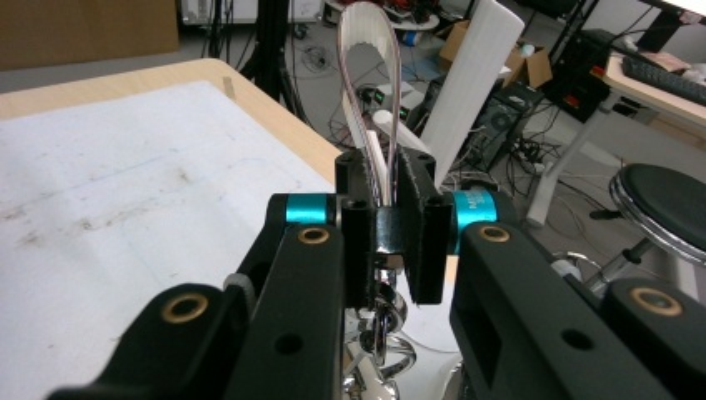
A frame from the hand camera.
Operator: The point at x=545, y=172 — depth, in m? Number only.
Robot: 1.607
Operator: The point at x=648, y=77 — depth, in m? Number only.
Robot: 1.111
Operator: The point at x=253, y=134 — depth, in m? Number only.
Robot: 0.462
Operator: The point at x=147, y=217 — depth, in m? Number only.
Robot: 0.337
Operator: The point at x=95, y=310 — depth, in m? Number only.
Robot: 0.269
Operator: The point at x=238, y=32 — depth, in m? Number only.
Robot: 1.807
